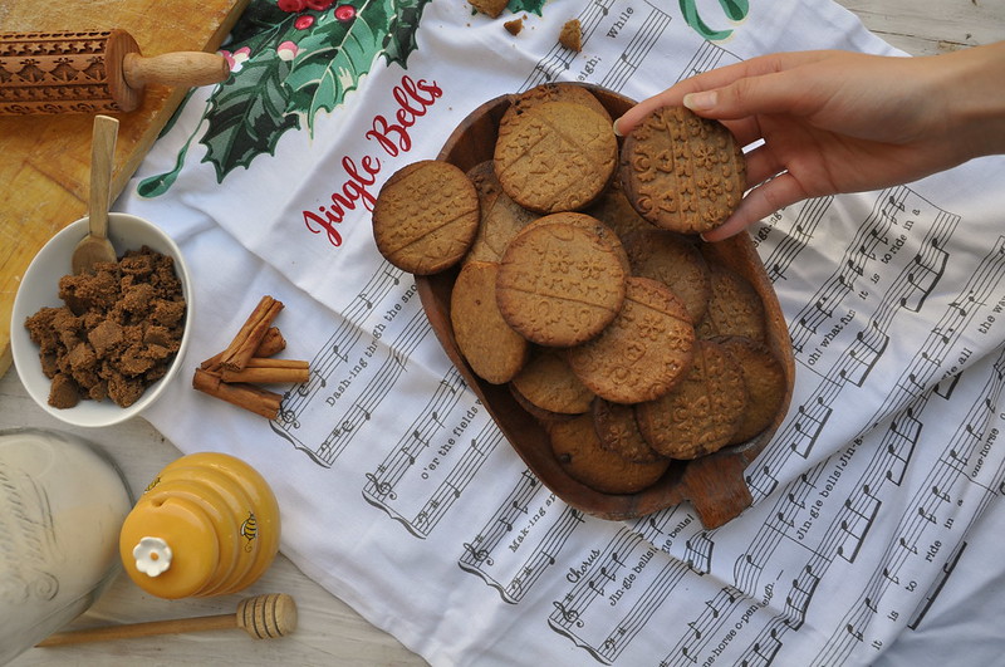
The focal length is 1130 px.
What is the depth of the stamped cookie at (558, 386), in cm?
66.8
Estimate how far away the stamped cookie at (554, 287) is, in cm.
63.9
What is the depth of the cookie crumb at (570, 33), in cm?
73.0
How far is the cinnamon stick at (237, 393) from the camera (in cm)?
72.2
